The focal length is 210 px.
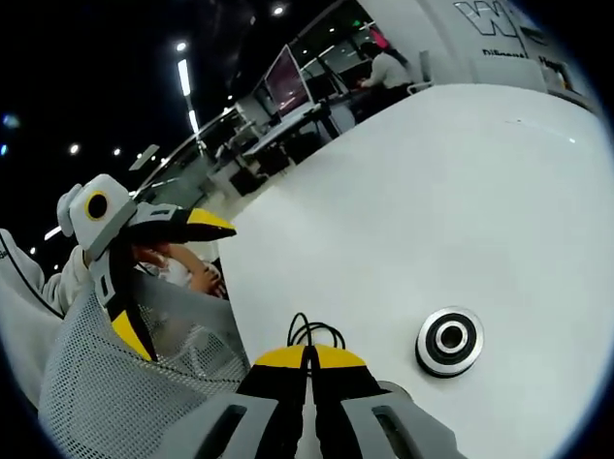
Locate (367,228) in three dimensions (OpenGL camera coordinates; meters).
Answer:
(0.066, 0.002, -0.218)

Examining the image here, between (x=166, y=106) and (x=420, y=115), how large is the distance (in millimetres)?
4032

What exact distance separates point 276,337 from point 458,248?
179 mm

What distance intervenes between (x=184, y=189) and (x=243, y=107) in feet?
7.931

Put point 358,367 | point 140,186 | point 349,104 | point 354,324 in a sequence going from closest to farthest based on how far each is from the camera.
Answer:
1. point 358,367
2. point 354,324
3. point 349,104
4. point 140,186

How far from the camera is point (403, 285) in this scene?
0.145 m

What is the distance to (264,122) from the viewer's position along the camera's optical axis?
4.449 m

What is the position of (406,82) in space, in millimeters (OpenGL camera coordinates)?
(956, 1461, -1449)

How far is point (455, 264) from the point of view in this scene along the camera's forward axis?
0.425 feet

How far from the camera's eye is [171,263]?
0.643m

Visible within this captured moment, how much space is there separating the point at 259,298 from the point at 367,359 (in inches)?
5.67

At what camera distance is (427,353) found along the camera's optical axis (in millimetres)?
84

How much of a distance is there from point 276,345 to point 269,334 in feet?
0.056

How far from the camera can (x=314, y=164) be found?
0.478 m

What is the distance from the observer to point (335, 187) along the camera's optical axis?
330mm

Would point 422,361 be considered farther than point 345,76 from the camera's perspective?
No

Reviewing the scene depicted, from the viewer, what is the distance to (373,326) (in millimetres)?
132

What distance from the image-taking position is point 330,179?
363mm

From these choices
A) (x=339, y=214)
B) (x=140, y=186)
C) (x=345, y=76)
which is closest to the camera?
(x=339, y=214)

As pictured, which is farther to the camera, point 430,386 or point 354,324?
point 354,324

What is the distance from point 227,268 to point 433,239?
0.980 ft

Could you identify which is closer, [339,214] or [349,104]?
[339,214]

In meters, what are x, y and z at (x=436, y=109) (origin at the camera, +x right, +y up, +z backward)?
(0.348, 0.334, -0.405)
